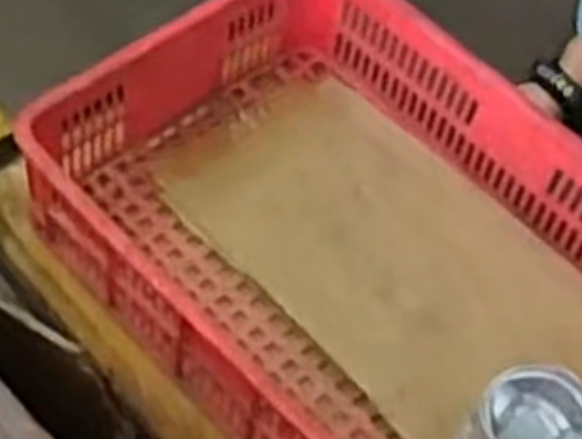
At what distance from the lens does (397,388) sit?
120.2 cm

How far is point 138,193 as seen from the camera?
4.345ft

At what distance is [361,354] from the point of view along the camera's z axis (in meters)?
1.216

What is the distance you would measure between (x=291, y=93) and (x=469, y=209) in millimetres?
253

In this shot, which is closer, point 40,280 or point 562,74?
point 40,280

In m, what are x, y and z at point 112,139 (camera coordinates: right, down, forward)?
(-0.187, -0.084, 1.306)

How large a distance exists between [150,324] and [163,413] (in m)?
0.086

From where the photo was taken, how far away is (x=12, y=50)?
5.539 feet

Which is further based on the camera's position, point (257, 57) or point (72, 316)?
point (257, 57)

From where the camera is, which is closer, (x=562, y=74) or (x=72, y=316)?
(x=72, y=316)

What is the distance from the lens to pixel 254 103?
141.5cm

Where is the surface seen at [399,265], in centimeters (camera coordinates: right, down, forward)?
(11.1, 4.8, 128.8)

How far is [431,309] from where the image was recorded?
127.3 cm

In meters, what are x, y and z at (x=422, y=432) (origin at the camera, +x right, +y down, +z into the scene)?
(0.123, 0.200, 1.182)

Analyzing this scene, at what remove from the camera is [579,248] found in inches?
51.67

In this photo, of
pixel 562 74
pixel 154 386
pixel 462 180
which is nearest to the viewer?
pixel 154 386

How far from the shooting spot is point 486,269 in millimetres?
1305

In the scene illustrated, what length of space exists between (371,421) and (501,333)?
0.580ft

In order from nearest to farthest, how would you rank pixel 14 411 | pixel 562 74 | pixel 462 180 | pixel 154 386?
pixel 14 411, pixel 154 386, pixel 462 180, pixel 562 74

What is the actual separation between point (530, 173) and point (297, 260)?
25.7 cm

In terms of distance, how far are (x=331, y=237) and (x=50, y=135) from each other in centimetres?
30.8

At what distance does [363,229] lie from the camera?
1.303 m

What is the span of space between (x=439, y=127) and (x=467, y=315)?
22.1 centimetres
